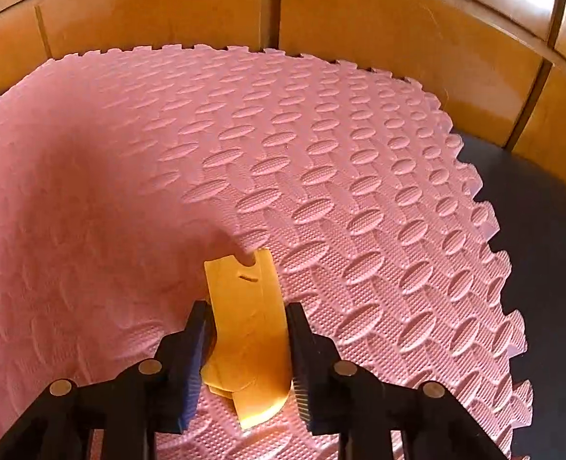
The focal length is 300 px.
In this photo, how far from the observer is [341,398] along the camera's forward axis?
7.4cm

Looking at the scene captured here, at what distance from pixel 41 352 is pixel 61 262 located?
52 millimetres

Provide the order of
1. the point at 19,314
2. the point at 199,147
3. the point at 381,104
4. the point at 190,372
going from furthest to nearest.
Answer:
the point at 381,104 > the point at 199,147 > the point at 19,314 > the point at 190,372

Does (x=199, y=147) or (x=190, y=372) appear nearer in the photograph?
(x=190, y=372)

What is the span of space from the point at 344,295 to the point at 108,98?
268mm

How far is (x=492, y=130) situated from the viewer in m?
0.355

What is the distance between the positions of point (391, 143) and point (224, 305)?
19.0 centimetres

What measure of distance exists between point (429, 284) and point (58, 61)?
54.0 centimetres

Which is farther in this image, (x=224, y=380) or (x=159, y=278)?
(x=159, y=278)

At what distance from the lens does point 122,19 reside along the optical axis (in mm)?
297

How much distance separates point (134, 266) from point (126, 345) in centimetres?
4.1

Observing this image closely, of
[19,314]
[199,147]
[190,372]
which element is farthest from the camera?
[199,147]

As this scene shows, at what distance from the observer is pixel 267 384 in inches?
3.61

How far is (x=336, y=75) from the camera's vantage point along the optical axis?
0.980 feet

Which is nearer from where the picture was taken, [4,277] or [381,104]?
[4,277]

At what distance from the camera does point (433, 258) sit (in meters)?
0.161

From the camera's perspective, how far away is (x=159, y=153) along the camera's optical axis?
0.188 meters

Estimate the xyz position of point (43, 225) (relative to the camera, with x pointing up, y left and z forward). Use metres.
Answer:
(0.003, 0.145, 0.141)

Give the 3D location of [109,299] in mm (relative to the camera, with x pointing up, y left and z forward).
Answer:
(-33, 82, 123)

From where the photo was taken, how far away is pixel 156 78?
0.857ft

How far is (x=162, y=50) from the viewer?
315 millimetres

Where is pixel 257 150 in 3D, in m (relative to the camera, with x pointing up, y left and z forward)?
(0.054, 0.017, 0.199)

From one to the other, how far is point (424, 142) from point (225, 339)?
9.13 inches
